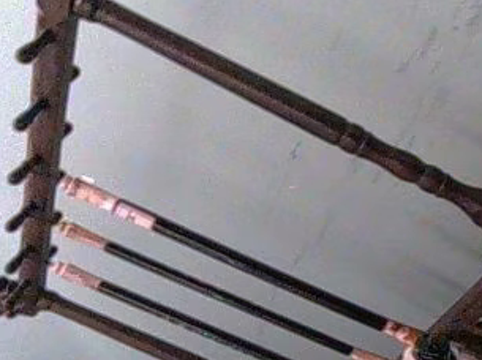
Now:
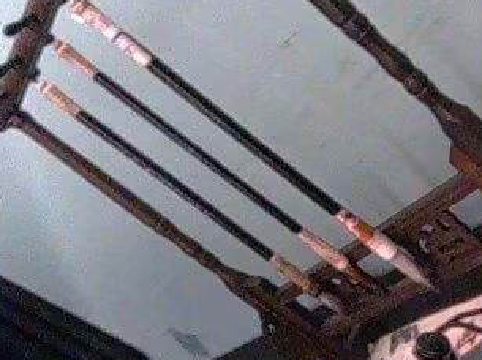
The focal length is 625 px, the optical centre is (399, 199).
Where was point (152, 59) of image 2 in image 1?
[156, 219]
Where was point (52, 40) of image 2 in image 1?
[58, 220]
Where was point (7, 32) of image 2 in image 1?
[10, 228]
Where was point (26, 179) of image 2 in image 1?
[78, 338]
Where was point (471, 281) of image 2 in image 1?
out of view
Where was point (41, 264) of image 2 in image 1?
out of view
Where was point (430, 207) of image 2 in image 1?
out of view
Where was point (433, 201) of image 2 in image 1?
out of view
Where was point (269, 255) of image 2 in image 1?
out of view
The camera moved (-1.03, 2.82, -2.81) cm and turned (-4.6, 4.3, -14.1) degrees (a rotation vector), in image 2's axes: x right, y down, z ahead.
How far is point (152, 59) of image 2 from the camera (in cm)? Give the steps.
Same point in image 1: (156, 219)
Lens distortion: small
Corrected for the turn = (156, 219) rotated by (4.6, -4.3, 14.1) degrees = (108, 101)
Disparity in x = 108 − 152 = -44 px
Pixels from centre = 108 − 399 = -291 px
Depth = (focal length × move right − pixels from centre × move ahead) ÷ disparity = (625 × (-1.03) − (-291) × (-2.81)) ÷ (-44) = (-643.75 − 817.71) ÷ (-44) = -1461.46 ÷ (-44) = 33.2 cm
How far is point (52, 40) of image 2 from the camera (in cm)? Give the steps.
Same point in image 1: (58, 220)
Lens distortion: small
Corrected for the turn = (58, 220) rotated by (4.6, -4.3, 14.1) degrees = (4, 76)
Disparity in x = 4 − 52 = -48 px
Pixels from centre = 4 − 399 = -395 px
Depth = (focal length × move right − pixels from centre × move ahead) ÷ disparity = (625 × (-1.03) − (-395) × (-2.81)) ÷ (-48) = (-643.75 − 1109.95) ÷ (-48) = -1753.7 ÷ (-48) = 36.5 cm
